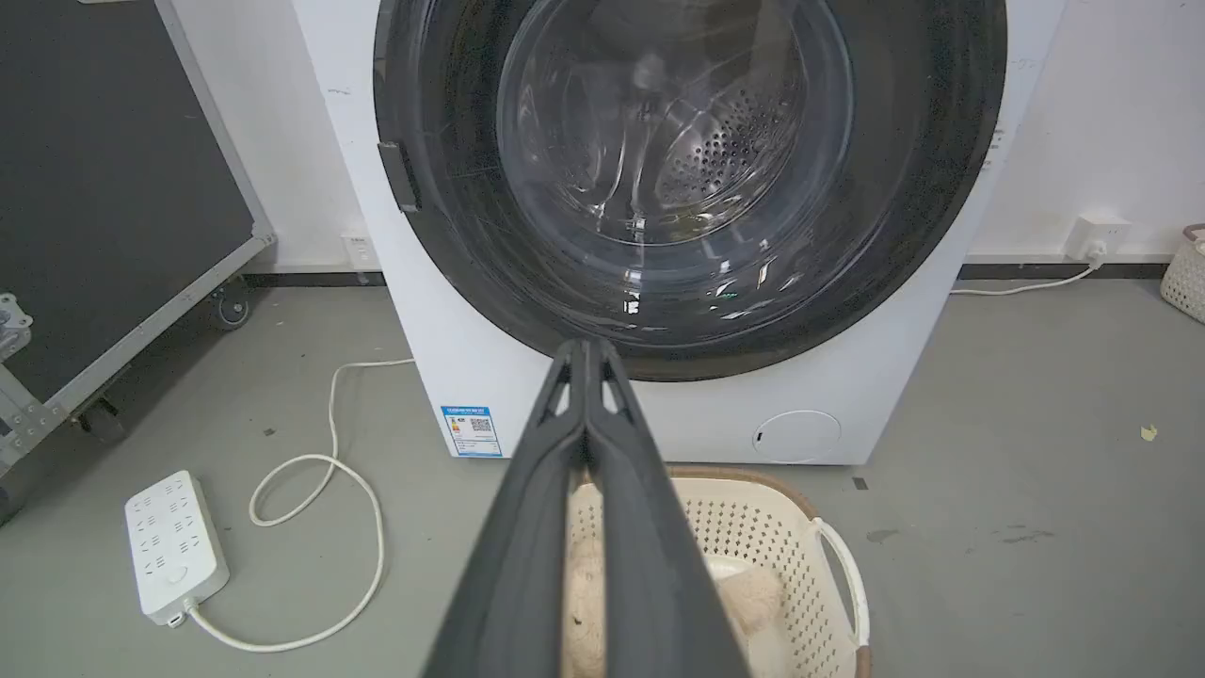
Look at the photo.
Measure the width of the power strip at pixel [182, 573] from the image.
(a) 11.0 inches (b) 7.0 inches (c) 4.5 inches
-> (c) 4.5 inches
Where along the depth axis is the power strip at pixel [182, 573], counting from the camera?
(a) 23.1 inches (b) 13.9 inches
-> (a) 23.1 inches
